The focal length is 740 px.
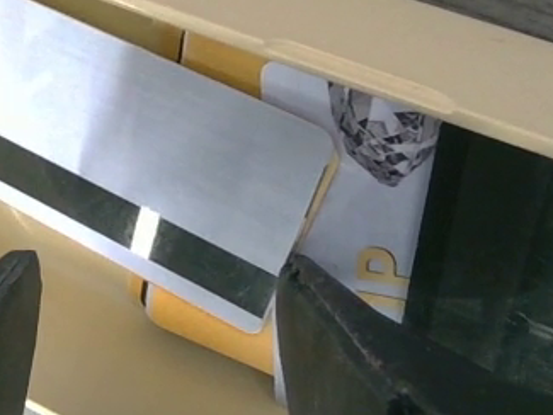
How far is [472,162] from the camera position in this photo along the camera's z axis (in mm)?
127

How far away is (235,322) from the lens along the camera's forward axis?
161mm

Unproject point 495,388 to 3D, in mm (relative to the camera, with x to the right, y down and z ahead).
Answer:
(23, 19, 83)

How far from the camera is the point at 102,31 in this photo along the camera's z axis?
141 mm

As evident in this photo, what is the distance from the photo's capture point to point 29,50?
5.66 inches

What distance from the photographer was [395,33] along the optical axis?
0.111m

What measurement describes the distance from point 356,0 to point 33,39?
0.217ft

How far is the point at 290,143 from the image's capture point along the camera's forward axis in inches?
5.33

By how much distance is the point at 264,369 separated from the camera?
17.5cm

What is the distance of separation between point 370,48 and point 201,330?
93 mm

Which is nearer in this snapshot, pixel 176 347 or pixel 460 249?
pixel 460 249

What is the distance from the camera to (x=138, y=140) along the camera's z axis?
0.479 ft

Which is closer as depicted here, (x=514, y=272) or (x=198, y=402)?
(x=514, y=272)

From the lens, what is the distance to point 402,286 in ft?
0.475

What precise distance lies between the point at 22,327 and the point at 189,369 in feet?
0.179

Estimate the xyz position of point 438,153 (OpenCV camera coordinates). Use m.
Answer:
(0.026, -0.009, 0.128)

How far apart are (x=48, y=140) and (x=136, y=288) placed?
4.5 cm

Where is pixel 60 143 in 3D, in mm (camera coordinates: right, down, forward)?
(-46, -14, 153)

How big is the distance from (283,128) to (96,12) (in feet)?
0.144
